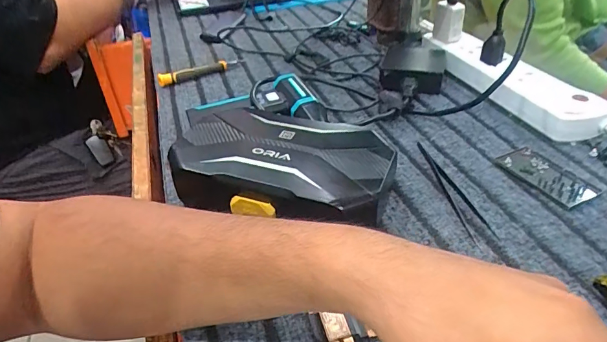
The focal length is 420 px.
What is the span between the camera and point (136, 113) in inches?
20.32

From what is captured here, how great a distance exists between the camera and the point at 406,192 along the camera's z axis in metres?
0.37

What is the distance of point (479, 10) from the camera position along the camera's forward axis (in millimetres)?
523

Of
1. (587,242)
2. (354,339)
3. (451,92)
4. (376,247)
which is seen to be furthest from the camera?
(451,92)

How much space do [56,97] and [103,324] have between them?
29.01 inches

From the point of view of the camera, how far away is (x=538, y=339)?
6.26 inches

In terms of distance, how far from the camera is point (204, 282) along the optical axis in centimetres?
22.2

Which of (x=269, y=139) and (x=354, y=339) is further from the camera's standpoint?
(x=269, y=139)

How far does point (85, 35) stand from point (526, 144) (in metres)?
0.76

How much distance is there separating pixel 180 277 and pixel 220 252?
2.9 centimetres

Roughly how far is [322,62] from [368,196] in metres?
0.34

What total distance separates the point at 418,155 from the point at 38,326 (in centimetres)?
34.1

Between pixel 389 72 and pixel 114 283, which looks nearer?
pixel 114 283

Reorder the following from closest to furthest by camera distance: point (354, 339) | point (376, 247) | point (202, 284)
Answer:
point (376, 247), point (202, 284), point (354, 339)

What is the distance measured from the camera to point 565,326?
0.527 ft

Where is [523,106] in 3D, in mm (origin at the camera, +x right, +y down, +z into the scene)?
(234, -69, 443)

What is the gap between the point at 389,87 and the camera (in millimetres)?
513

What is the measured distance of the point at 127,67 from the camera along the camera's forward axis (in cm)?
75.3

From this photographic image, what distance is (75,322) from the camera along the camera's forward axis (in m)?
0.26

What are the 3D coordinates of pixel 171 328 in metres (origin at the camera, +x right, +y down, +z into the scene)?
(-0.081, 0.096, 0.255)

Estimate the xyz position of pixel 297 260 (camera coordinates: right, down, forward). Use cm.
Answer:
(-0.3, 4.3, 19.8)

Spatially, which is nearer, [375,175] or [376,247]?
[376,247]

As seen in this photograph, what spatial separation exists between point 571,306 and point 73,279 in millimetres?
255
